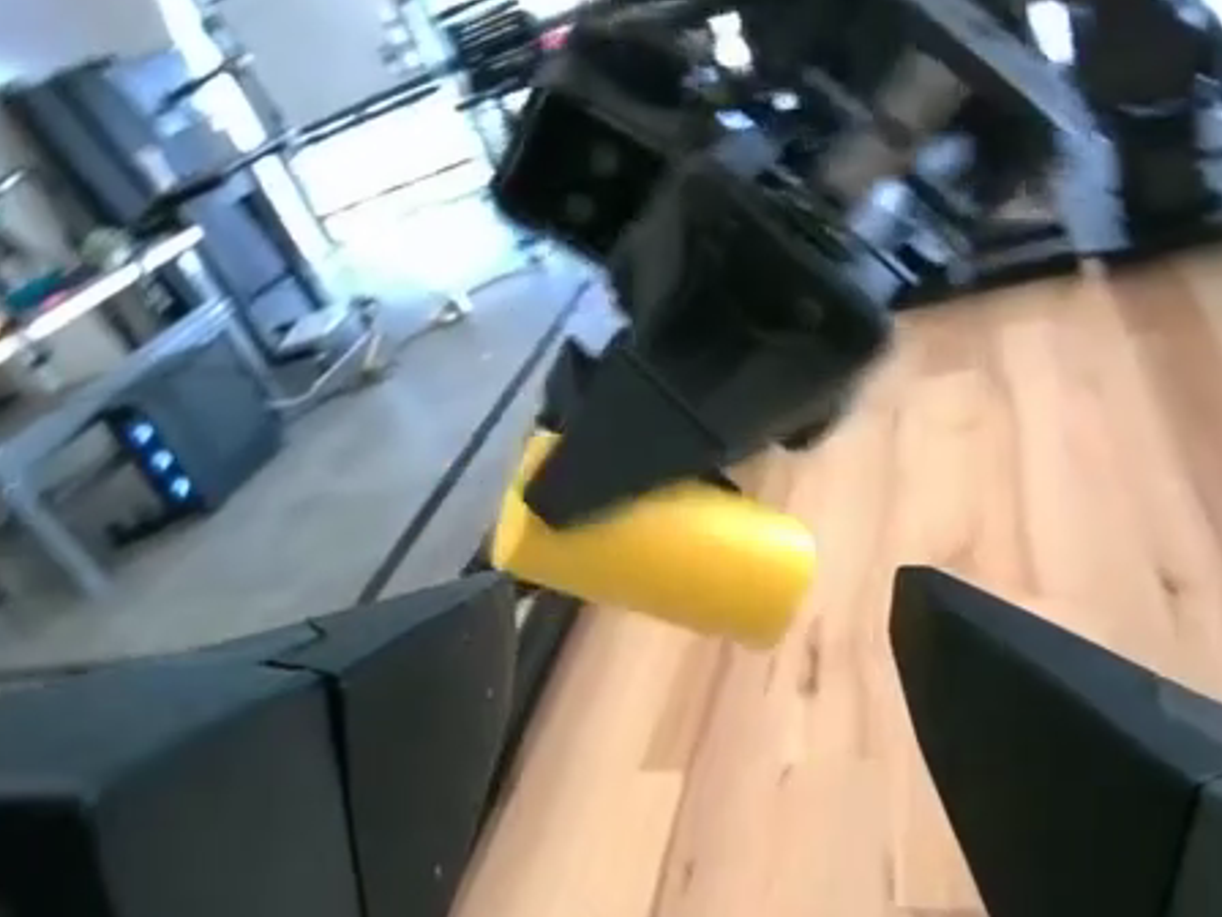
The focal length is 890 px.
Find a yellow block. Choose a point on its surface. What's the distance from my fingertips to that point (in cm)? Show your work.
Where the fingertips would meet: pixel (702, 611), depth: about 11.0 cm
Yellow block: pixel (653, 549), depth: about 17.6 cm
Ahead = object depth - fingertip depth = 17.6 - 11.0 = 6.6 cm
Right of the fingertips: about -0.4 cm
Down from the fingertips: about -0.1 cm
Straight-line distance = sqrt(ahead^2 + right^2 + down^2) = sqrt(6.6^2 + (-0.4)^2 + (-0.1)^2) = 6.6 cm
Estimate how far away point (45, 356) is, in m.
3.075
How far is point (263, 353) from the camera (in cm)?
390.6
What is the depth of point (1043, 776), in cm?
7.4
